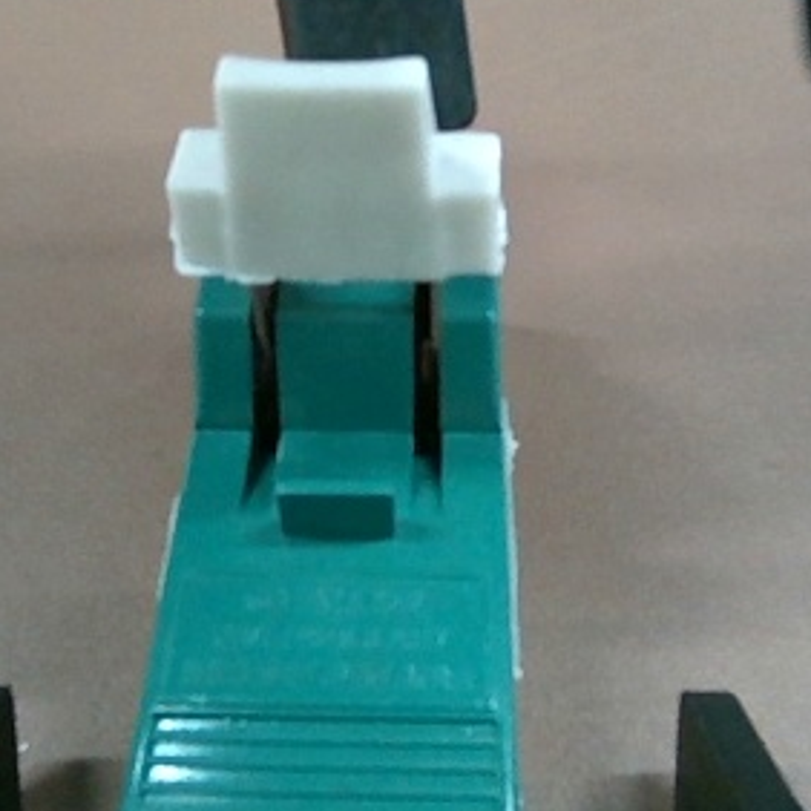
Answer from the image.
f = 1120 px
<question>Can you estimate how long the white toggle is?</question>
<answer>4.0 cm</answer>
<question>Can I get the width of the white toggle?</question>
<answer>2.7 cm</answer>
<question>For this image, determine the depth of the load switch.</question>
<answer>12.4 cm</answer>
